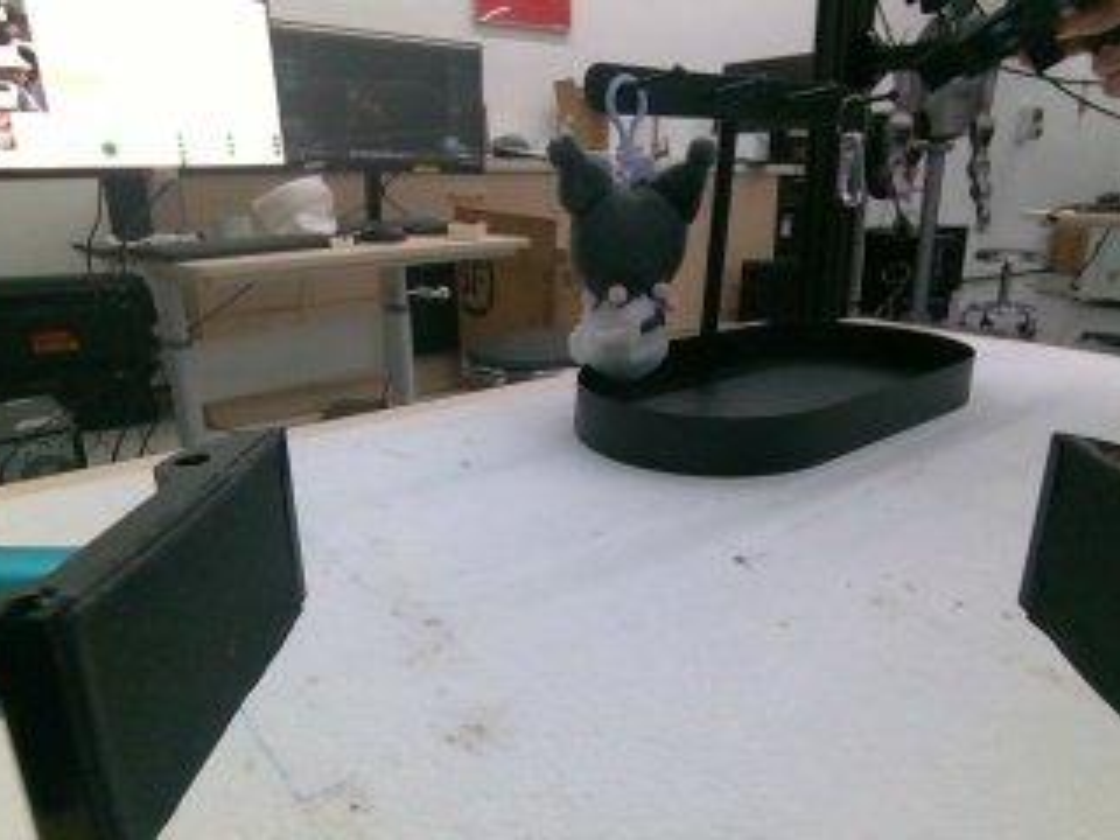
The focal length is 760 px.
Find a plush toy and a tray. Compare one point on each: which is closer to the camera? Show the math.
Plush toy: at (631, 218), depth ~ 40.1 cm
Tray: at (827, 379), depth ~ 54.2 cm
Compare the depths: 40.1 < 54.2
Answer: plush toy
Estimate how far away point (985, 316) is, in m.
3.654
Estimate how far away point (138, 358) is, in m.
2.428
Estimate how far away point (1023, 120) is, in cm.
416.0
